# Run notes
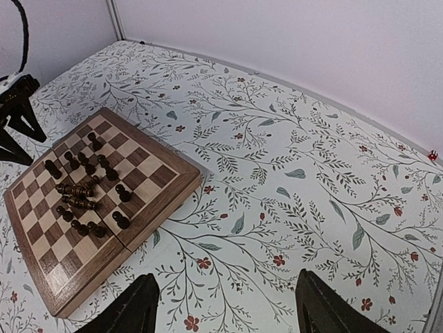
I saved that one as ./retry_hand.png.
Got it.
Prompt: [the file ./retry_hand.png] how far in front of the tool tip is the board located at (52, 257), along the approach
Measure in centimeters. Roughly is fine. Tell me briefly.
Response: Close to 11 cm.

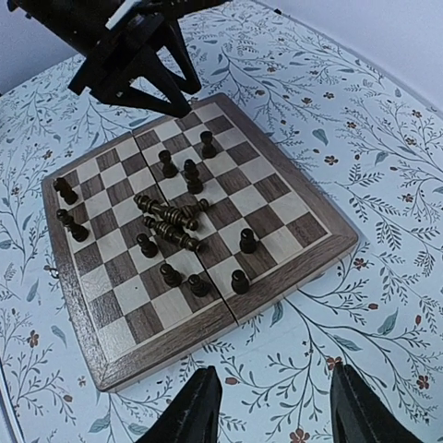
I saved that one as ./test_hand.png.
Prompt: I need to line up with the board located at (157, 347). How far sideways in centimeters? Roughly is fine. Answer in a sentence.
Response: It's 10 cm to the left.

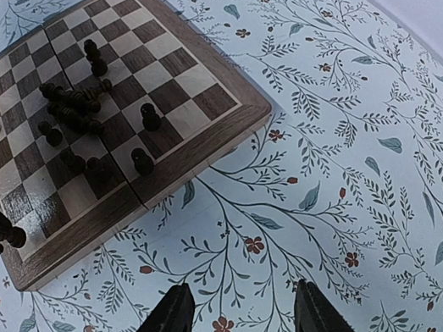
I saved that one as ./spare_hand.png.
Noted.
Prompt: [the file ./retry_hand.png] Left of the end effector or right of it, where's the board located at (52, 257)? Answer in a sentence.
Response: For the board located at (52, 257), it's left.

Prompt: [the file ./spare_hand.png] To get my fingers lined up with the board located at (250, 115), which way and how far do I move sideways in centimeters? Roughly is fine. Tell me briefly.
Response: 1 cm to the right, roughly.

